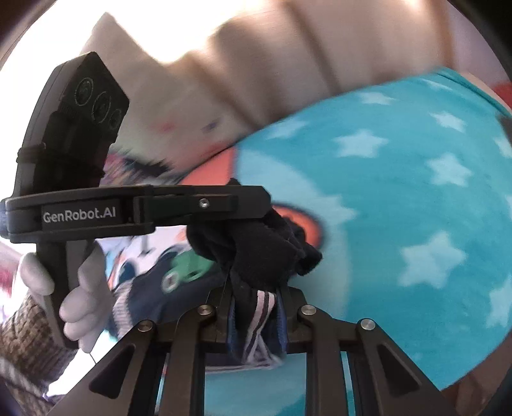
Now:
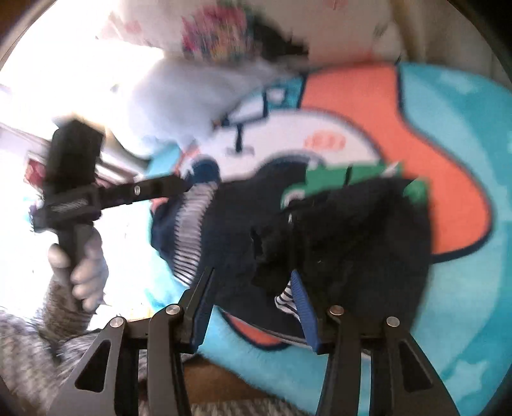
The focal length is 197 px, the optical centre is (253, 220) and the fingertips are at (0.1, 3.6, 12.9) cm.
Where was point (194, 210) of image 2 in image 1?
[121, 298]
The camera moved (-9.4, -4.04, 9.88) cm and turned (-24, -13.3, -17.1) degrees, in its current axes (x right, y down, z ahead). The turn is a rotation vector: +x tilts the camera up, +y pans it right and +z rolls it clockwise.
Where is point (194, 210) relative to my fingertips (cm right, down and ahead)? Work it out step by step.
In image 1: (121, 298)
Lens distortion: too large to triangulate
Estimated depth ≈ 22.6 cm
Right of the camera ≈ -7.1 cm
Down from the camera ≈ -1.2 cm
From the fingertips = (right, down, depth) - fingertips = (-7.1, -1.2, 22.6) - (0.1, 3.6, 12.9) = (-7.2, -4.8, 9.7) cm
Between the fingers? no
